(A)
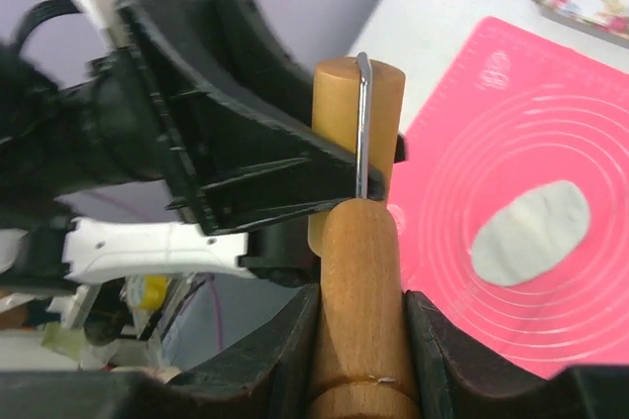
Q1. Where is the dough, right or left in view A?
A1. right

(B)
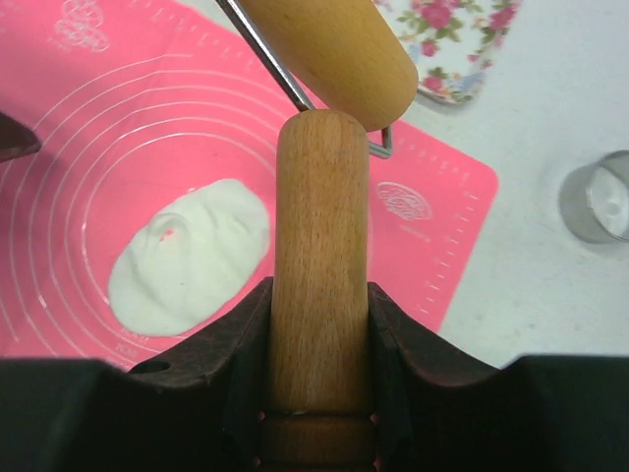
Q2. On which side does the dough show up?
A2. left

